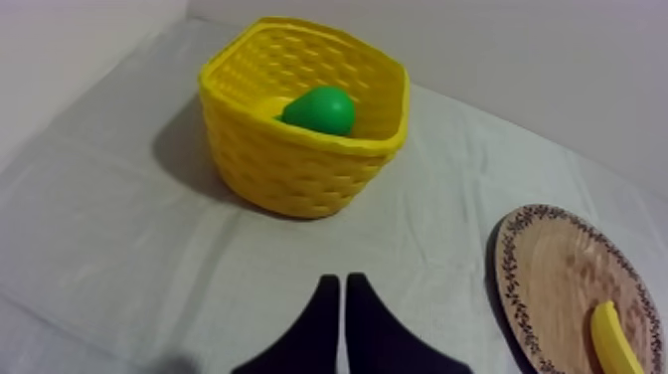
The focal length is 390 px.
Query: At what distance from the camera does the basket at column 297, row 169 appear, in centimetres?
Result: 32
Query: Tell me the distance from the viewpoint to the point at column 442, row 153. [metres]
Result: 0.53
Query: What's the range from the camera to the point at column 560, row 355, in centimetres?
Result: 33
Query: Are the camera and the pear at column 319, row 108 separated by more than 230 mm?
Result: yes
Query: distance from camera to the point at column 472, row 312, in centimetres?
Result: 35
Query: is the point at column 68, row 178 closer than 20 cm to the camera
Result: no
